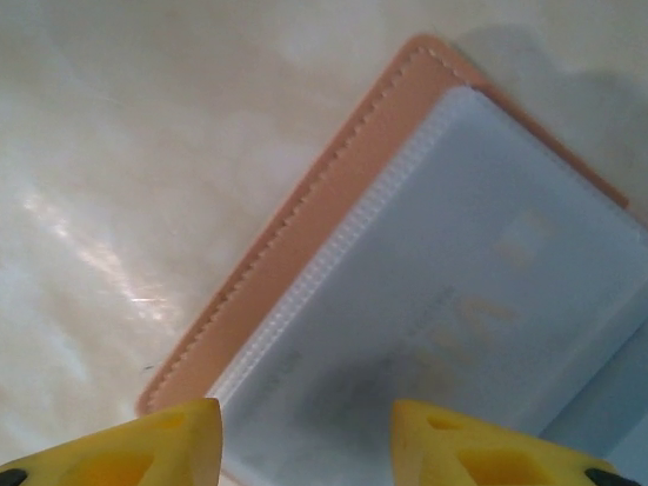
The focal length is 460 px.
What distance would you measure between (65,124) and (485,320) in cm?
10.1

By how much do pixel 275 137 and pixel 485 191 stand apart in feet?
0.149

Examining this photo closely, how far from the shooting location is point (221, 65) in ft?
0.326

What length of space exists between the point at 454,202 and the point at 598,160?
3.5 cm

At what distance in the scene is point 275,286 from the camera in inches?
3.94

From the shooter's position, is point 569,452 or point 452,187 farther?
point 452,187

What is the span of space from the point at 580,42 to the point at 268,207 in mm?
75

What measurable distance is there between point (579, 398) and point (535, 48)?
0.075 metres

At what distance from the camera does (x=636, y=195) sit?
0.341 feet

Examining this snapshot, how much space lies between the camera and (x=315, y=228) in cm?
9.9

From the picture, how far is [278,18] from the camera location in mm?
98

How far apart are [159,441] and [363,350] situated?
0.046 metres

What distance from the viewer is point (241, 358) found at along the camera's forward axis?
10.1cm

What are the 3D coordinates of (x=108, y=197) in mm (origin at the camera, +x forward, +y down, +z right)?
(103, -10, -49)

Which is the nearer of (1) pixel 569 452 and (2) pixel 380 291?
(1) pixel 569 452

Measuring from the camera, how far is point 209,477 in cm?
8.3

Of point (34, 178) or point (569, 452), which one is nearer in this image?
point (569, 452)

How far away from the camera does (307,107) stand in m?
0.101

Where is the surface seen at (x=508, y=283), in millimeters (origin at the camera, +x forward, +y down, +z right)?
(98, 8, 38)

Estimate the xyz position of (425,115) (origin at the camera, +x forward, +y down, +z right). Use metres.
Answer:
(0.098, -0.027, 0.021)

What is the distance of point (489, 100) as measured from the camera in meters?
0.095
